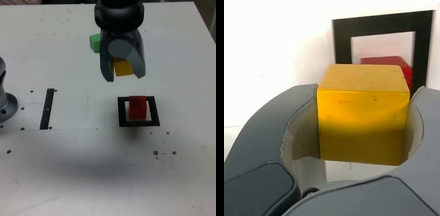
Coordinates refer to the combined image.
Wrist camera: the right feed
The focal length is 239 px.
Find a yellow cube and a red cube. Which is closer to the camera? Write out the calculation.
Yellow cube: at (363, 113), depth ≈ 10.4 cm
Red cube: at (383, 60), depth ≈ 23.7 cm
Compare the depths: 10.4 < 23.7
Closer to the camera: yellow cube
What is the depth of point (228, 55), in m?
0.247
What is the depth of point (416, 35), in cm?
23.5
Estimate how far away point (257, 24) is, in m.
0.233
